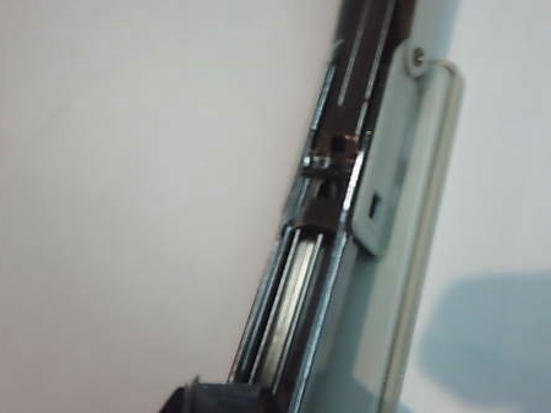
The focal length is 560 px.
1. i need the depth for the silver magazine channel near (298, 308)
(Unit: inches) Use a full sentence.
The distance between the lens and the silver magazine channel near (298, 308) is 4.7 inches.
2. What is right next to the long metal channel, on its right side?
A pale grey-blue plastic part
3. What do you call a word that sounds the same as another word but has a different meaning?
It is called a homophone.
4. What's the z-distance of the spot at pixel (522, 222) from the camera? (Unit: inches) Use a full sentence.
Along the camera's viewing axis, the spot at pixel (522, 222) is 5.2 inches out.
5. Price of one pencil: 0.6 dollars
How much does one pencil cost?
0.6 dollars
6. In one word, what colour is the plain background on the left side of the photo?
White
7. distance from camera to the spot at pixel (442, 102)? (Unit: inches) Use a full sentence.
Looking through the camera, the spot at pixel (442, 102) is about 5.7 inches away.
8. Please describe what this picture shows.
A blurry close-up shows a long, shiny metal channel, like the inside of an open stapler, with a pale grey-blue part beside it against a whitish background.
9. How far is the spot at pixel (108, 115) from me, looking through this camera? (Unit: inches) Use a full sentence.
By my estimate, the spot at pixel (108, 115) is 8.2 inches from the camera.
